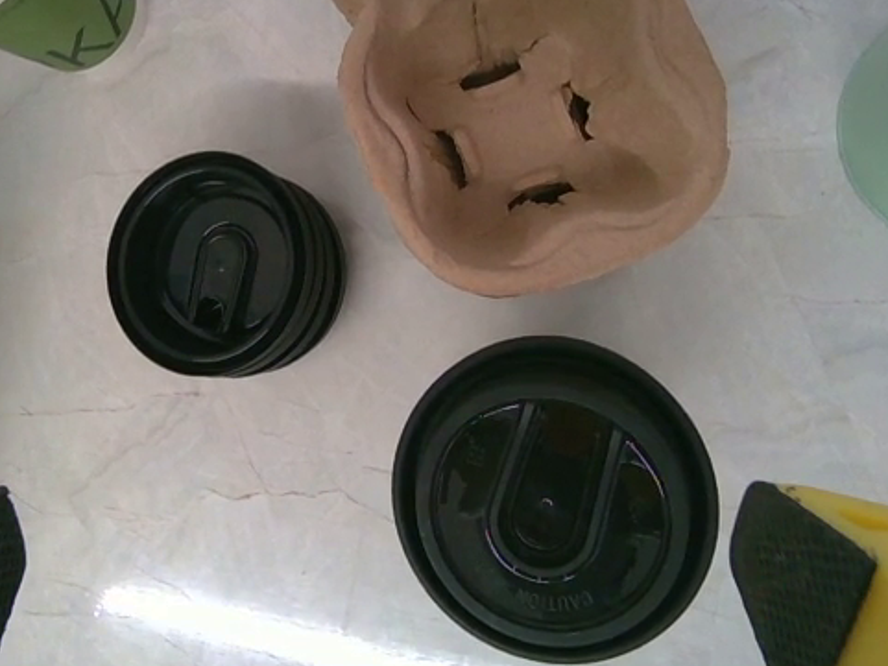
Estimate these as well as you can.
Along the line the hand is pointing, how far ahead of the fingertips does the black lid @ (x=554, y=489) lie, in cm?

About 7.9 cm.

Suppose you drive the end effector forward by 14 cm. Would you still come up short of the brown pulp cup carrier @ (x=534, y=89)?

yes

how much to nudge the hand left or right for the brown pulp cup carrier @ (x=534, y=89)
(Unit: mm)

Something like 58 mm right.

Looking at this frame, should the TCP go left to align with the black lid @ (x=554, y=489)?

no

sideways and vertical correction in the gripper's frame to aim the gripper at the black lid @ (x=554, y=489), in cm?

It's 4.9 cm right and 7.0 cm down.

